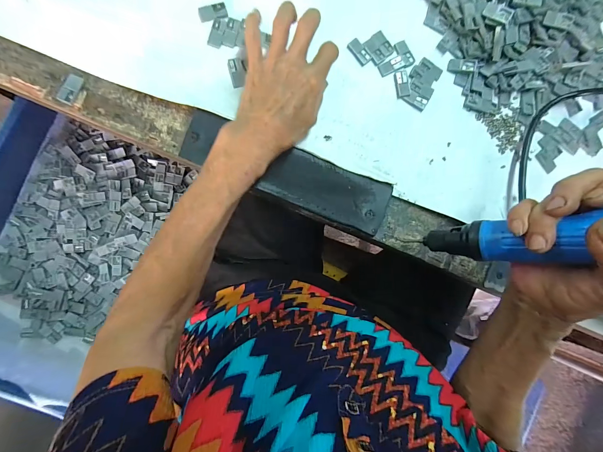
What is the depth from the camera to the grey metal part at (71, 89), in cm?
27.8
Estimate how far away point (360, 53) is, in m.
0.32
